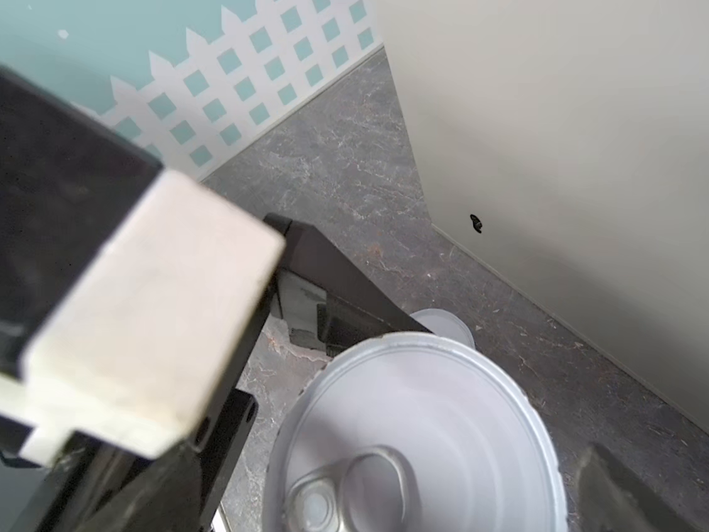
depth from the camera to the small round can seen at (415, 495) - 0.091 m.
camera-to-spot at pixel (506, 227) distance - 0.342 m.
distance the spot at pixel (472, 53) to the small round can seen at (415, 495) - 0.226 m.
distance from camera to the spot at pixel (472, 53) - 0.237 m.
